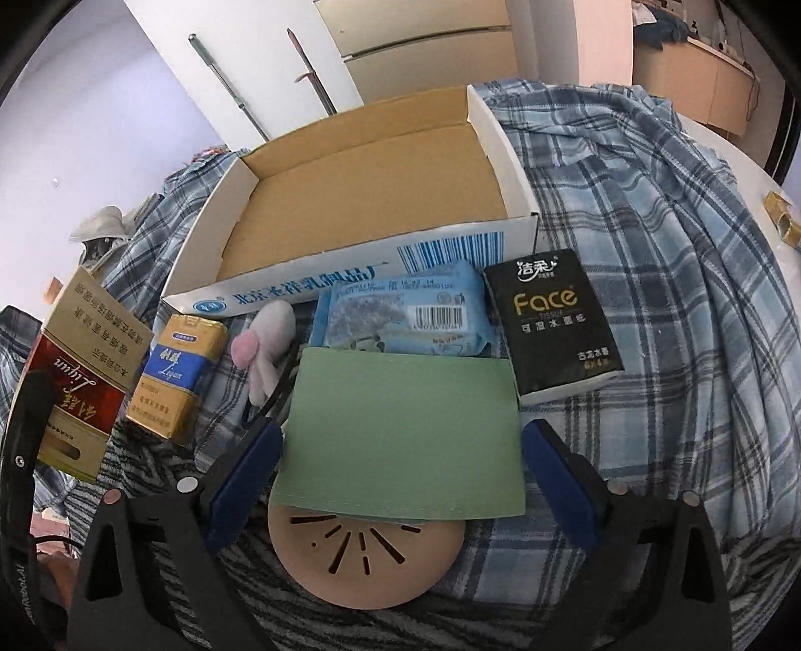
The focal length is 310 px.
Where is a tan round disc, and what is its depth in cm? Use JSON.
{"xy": [351, 564], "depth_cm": 8.8}
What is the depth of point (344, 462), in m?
0.10
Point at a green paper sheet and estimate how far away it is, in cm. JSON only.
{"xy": [393, 437], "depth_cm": 11.1}
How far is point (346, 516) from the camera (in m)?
0.10
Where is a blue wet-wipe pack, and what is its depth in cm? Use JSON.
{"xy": [432, 313], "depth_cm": 12.3}
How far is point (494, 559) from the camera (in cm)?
9.5
